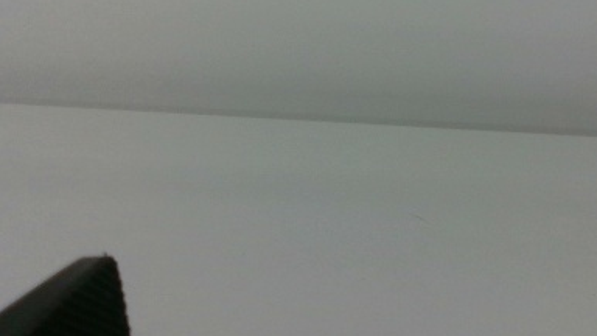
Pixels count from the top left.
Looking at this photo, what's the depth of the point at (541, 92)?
0.622 m

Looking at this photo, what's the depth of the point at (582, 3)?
0.577 m

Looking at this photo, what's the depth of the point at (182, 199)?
0.504 m

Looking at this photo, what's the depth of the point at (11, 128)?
0.592 m

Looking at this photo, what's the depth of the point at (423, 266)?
0.442 m

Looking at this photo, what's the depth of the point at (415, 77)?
0.628 m

